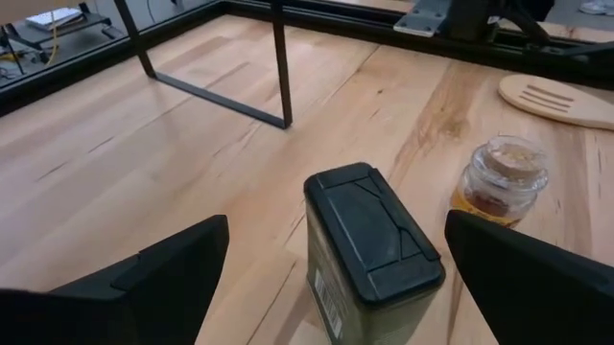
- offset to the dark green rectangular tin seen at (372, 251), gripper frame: right: 0.4 inches, down: 0.1 inches, back: 0.4 inches
